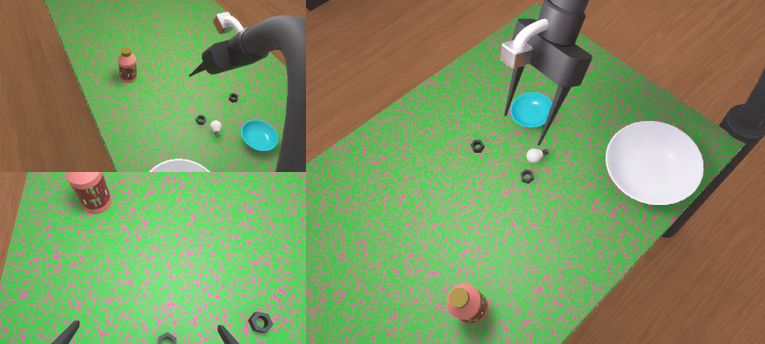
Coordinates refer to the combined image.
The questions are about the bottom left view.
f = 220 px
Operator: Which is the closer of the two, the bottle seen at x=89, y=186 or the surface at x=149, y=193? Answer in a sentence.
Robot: From the camera's viewpoint, the closer of the bottle seen at x=89, y=186 and the surface at x=149, y=193 is the bottle seen at x=89, y=186.
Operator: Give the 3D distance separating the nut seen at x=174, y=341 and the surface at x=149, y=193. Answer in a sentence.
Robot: The surface at x=149, y=193 lies at a distance from the nut seen at x=174, y=341 of about 10.4 inches.
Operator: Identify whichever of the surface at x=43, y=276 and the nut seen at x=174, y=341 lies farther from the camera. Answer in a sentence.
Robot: Of the surface at x=43, y=276 and the nut seen at x=174, y=341, the one sitting further away is the surface at x=43, y=276.
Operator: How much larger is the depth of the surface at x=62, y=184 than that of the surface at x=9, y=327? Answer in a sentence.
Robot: The difference in camera distance, the surface at x=62, y=184 minus the surface at x=9, y=327, is 3.9 inches.
